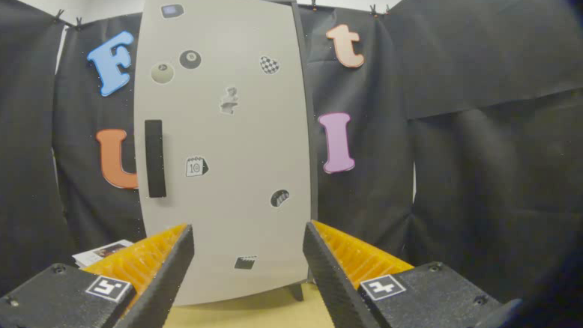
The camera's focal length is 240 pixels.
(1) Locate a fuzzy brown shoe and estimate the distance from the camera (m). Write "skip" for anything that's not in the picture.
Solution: skip
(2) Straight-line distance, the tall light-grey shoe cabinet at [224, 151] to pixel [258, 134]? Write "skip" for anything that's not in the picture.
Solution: Approximately 0.079 meters.
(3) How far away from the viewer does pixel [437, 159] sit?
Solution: The depth is 0.997 meters.
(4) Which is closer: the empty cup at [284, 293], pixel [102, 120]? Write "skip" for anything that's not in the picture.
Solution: skip
